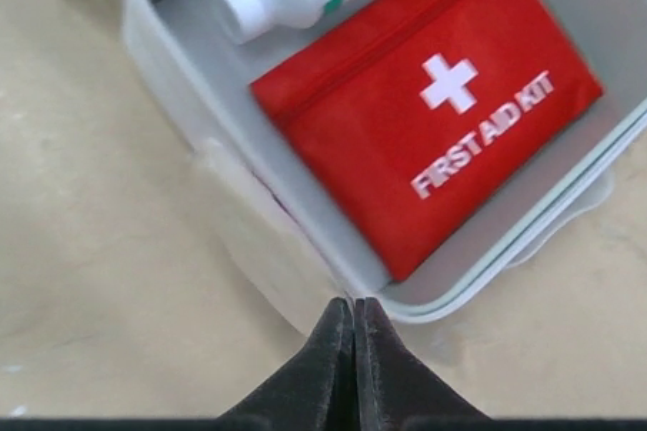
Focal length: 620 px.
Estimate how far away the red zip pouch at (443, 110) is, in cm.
36.3
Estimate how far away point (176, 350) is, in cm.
33.2
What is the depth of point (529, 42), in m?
0.378
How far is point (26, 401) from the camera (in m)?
0.307
